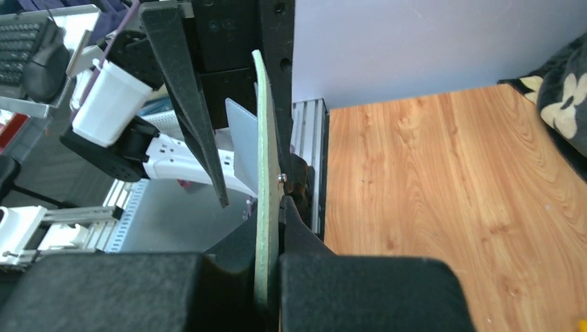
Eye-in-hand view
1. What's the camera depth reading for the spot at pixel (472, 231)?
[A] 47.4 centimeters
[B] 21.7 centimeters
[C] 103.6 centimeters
A
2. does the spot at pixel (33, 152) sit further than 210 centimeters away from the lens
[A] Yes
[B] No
A
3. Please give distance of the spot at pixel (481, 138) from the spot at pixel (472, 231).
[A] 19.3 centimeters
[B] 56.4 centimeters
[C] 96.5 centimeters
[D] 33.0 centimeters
A
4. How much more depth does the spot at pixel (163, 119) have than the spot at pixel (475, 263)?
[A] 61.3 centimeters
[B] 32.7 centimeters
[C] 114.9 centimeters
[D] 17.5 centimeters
B
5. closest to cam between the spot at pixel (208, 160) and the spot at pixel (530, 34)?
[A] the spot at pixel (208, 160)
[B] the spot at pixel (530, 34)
A
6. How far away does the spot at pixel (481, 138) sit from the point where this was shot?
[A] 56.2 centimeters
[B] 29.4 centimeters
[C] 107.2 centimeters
A
